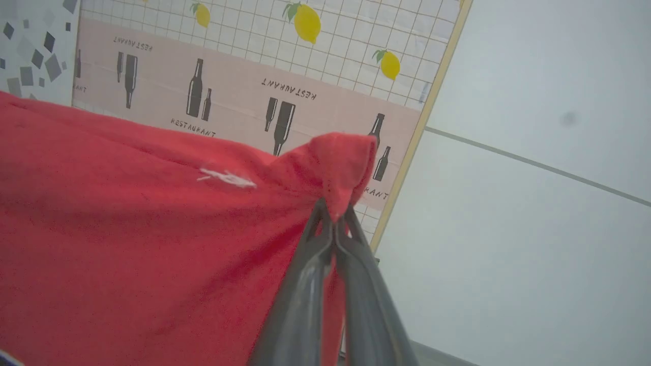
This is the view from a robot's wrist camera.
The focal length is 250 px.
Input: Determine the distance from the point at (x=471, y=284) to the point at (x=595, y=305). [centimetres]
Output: Roughly 42.8 cm in a straight line.
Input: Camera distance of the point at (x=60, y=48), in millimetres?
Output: 903 mm or so.
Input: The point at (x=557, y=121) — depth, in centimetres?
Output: Around 76.5 cm.
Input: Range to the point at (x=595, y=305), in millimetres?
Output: Estimated at 843 mm.
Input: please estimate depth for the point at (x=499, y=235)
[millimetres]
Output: Around 871 mm.
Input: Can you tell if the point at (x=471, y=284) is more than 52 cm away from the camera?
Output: yes
